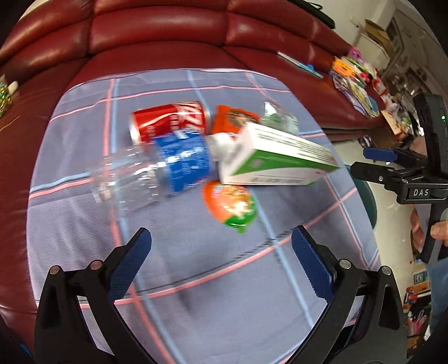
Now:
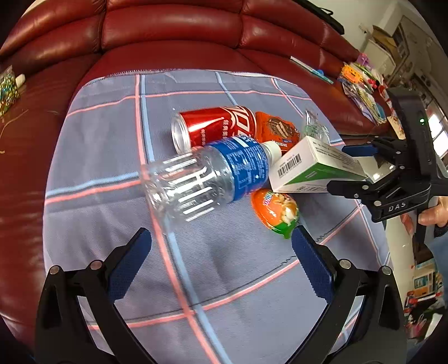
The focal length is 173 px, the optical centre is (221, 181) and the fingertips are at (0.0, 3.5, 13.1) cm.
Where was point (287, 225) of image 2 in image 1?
[239, 219]
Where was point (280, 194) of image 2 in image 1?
[231, 186]
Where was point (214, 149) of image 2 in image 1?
[156, 142]
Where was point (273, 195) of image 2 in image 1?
[223, 186]
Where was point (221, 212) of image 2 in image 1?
[169, 204]
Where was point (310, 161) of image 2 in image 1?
[250, 149]
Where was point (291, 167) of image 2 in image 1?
[236, 157]
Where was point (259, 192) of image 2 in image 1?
[210, 184]
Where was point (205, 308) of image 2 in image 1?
[151, 296]
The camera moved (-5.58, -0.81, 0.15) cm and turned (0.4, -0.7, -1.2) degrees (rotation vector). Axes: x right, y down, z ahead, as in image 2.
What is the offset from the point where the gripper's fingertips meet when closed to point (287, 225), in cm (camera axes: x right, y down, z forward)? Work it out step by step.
Match in image 1: (239, 219)
Lens distortion: too large to triangulate
Depth by eye ≈ 18.9 cm
Right of the camera ≈ 7.7 cm
Down from the camera ≈ 5.2 cm
Offset = (right, down, depth) - fingertips = (7.7, 5.2, 18.9) - (0.0, 3.5, 13.1) = (7.7, 1.7, 5.8) cm
Would closing now pinch that exact spot? no
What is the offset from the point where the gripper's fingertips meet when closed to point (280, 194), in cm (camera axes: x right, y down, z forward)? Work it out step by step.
Match in image 1: (231, 186)
Lens distortion: small
Corrected for the turn = (231, 186) rotated by (-0.4, 0.7, 1.2) degrees = (233, 187)
Parallax in x = 233 - 280 = -47 px
Pixels from centre = 233 - 221 = 12 px
Depth = (focal length × move right - pixels from centre × move ahead) / parallax = (173 × (-5.58) - 12 × 0.15) / (-47) = (-965.34 - 1.8) / (-47) = -967.14 / (-47) = 20.6 cm
Right of the camera ≈ 7.2 cm
Down from the camera ≈ 1.6 cm
Offset = (right, down, depth) - fingertips = (7.2, 1.6, 20.6) - (0.0, 3.5, 13.1) = (7.2, -1.9, 7.5) cm
Would closing now pinch that exact spot? no
